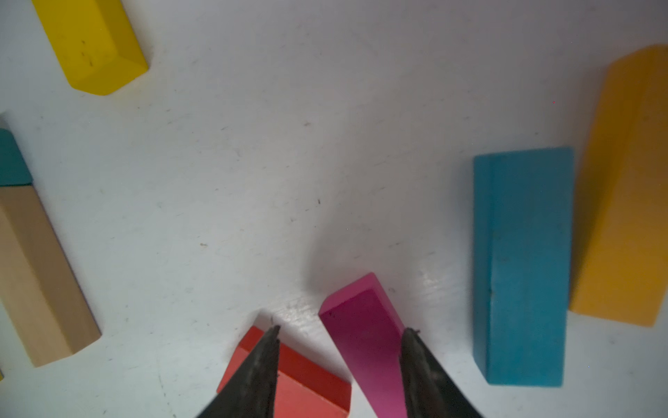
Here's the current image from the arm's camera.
1. how far is it the magenta block at x=365, y=333 to the spot at x=167, y=119
In cm, please.
12.8
2. Work out how far the magenta block at x=365, y=333 is from the camera's viewpoint. In cm, please.
9.5
3. How far does the camera sit from the spot at x=296, y=136 in cm?
10.7
4. i need the depth for the red block at x=289, y=372
In cm, please.
11.1
5. Between the red block at x=289, y=372 and the spot at x=296, y=136, what's the distance in cm?
10.3
6. What's the z-distance of the spot at x=195, y=143 from the camera in cm?
11.2
7. Is the spot at x=167, y=119 or the spot at x=572, y=51 the nearer one?
spot at x=572, y=51
